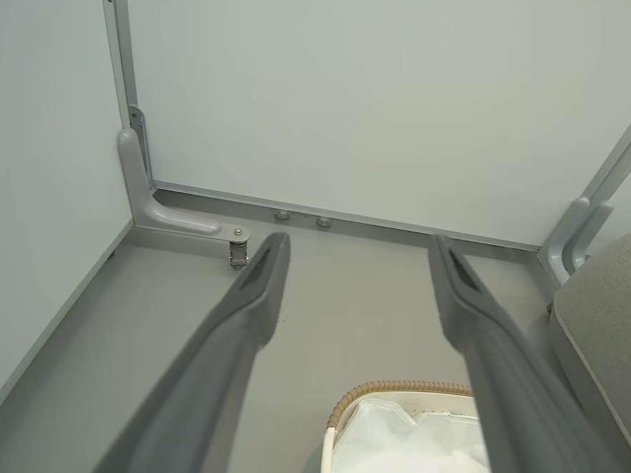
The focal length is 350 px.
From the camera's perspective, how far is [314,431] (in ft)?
1.579

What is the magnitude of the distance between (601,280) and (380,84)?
0.483 metres

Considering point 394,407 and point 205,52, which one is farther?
point 205,52

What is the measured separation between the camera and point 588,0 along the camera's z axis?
0.479 m

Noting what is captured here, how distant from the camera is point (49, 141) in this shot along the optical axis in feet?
1.299

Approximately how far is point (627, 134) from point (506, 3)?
0.381m

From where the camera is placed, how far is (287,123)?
2.117 feet

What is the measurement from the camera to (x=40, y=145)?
385mm

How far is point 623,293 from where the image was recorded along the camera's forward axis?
45.9 centimetres

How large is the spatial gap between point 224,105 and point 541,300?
774mm

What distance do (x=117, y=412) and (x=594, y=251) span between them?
0.998 metres

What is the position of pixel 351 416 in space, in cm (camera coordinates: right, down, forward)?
(4.0, 20.2, 39.2)

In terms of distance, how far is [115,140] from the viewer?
528 millimetres

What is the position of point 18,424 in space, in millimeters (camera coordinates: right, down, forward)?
(-358, 228, 436)

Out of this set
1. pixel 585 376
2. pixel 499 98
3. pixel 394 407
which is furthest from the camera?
pixel 499 98

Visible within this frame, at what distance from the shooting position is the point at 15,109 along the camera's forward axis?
1.120ft

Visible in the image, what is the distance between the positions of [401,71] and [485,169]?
0.271m

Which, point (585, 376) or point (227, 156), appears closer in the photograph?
point (585, 376)

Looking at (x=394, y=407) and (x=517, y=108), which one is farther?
(x=517, y=108)

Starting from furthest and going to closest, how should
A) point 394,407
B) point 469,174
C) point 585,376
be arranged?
point 469,174
point 585,376
point 394,407

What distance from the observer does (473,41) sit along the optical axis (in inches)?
21.02

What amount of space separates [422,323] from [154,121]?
0.621m

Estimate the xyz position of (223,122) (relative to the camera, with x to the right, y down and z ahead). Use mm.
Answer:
(-168, -210, 650)
